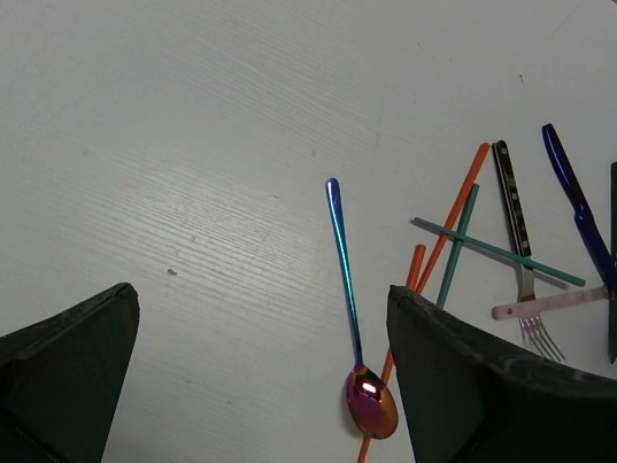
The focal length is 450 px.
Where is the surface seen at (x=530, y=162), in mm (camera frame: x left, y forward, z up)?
(-223, 472, 69)

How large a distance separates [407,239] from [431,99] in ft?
0.46

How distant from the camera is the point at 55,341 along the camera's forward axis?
9.2 cm

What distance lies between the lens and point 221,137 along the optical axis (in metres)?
0.35

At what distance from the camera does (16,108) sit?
30.2cm

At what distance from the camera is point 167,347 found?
12.33 inches

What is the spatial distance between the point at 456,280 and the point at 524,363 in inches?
13.55

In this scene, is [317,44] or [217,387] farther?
[317,44]

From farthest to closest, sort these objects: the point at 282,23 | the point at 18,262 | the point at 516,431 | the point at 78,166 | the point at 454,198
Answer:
the point at 454,198 > the point at 282,23 > the point at 78,166 > the point at 18,262 > the point at 516,431

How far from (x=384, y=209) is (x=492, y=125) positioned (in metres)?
0.16

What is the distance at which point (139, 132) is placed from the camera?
33.1 centimetres

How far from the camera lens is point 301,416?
1.119 ft

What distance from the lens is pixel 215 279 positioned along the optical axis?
33.4cm

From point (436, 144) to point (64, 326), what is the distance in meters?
0.39

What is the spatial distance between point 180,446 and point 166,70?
280 millimetres

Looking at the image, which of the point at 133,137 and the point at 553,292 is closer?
the point at 133,137

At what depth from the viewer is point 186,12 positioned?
0.36 metres

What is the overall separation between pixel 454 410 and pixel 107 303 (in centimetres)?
9.1

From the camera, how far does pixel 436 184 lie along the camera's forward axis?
0.42 metres

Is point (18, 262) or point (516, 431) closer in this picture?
point (516, 431)

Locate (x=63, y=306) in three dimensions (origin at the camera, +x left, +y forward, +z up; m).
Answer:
(0.166, 0.293, -0.051)

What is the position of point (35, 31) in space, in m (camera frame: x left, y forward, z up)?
(0.198, 0.315, 0.145)

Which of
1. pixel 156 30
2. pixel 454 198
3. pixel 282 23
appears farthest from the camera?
pixel 454 198
